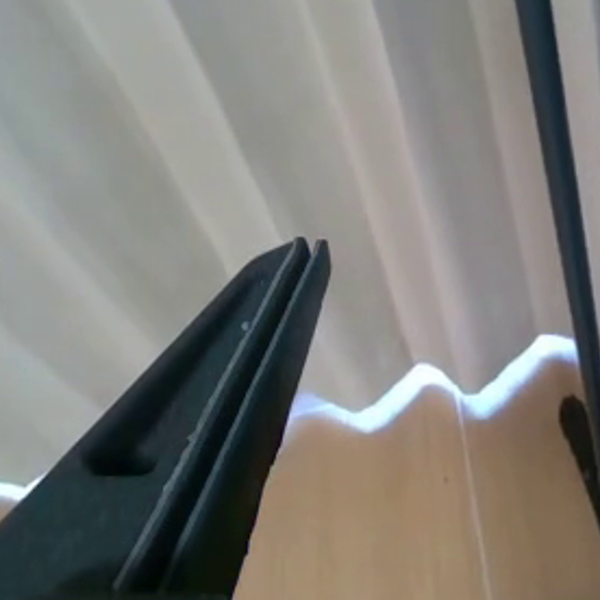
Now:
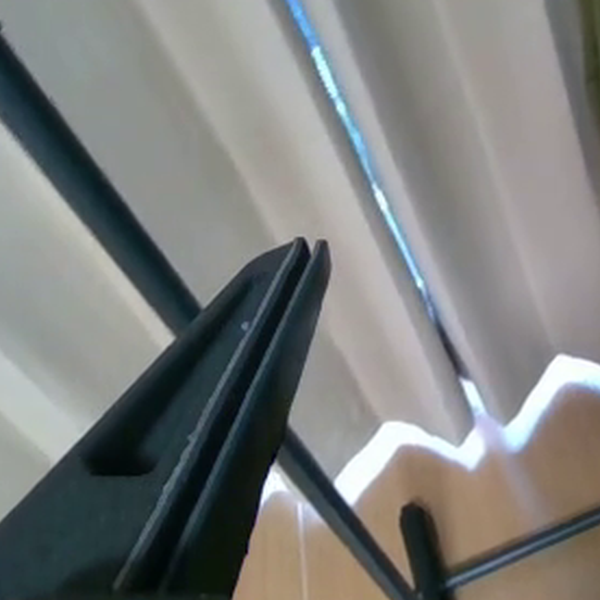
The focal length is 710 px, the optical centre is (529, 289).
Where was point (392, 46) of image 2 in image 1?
out of view
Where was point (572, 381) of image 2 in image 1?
out of view
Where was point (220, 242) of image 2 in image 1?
[483, 114]
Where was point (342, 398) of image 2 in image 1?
[528, 289]
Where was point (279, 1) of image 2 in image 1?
out of view
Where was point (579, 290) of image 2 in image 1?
out of view
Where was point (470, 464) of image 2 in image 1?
out of view
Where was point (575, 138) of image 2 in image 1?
out of view
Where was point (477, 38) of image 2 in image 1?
out of view
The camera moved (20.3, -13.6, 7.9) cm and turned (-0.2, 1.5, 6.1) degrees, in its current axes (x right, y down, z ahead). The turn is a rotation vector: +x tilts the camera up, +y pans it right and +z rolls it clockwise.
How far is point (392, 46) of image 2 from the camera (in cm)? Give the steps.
In image 1: out of view, so can't triangulate
Depth by eye ≈ 59.2 cm
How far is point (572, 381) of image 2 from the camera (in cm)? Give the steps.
In image 1: out of view, so can't triangulate
Depth by eye ≈ 101.0 cm
